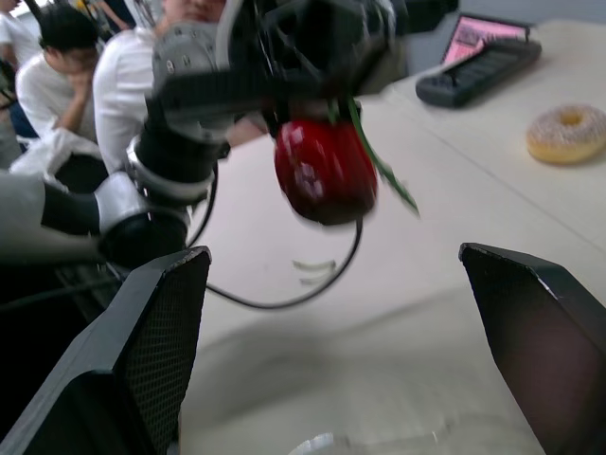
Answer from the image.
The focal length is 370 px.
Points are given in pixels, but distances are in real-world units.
range point <199, 151> to point <486, 425>: 268 millimetres.
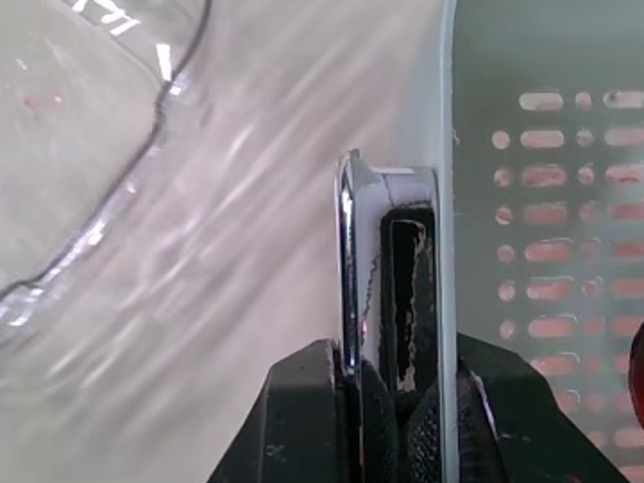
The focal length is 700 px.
range point <18, 408> to point <347, 376>: 183 millimetres.
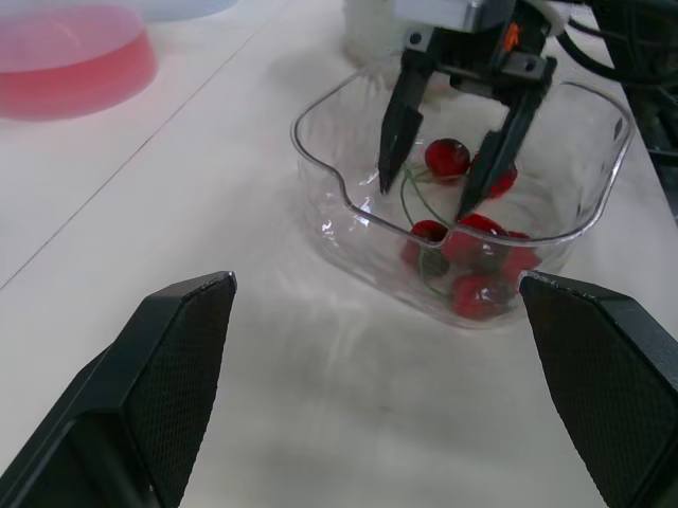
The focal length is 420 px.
range point <636, 398> to point <70, 110>: 442 millimetres.
